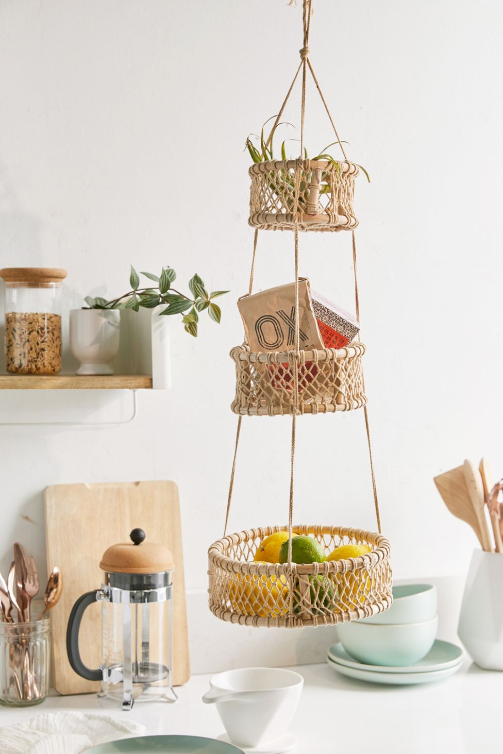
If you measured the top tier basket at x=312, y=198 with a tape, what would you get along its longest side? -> roughly 15.0 cm
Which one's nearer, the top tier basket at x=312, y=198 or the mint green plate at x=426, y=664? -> the top tier basket
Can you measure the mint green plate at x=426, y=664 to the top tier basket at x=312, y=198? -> roughly 90.1 cm
